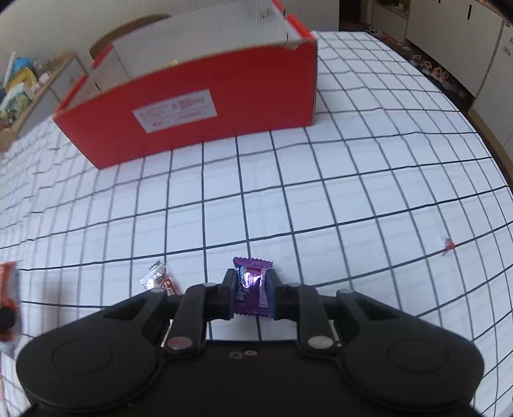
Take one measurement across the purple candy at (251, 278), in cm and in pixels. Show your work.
Actual span ~ 3.5 cm
Edges: (249, 315), (253, 258)
Span in the image = sqrt((253 - 249)**2 + (315 - 258)**2) = 57 px
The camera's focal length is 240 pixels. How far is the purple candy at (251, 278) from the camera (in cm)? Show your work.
Depth = focal length * actual span / span in the image = 240 * 3.5 / 57 = 14.7 cm
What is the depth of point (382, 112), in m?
0.243
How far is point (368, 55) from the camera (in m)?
0.310
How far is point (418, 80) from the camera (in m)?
0.272
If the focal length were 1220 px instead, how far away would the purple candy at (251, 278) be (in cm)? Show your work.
Depth = focal length * actual span / span in the image = 1220 * 3.5 / 57 = 74.9 cm
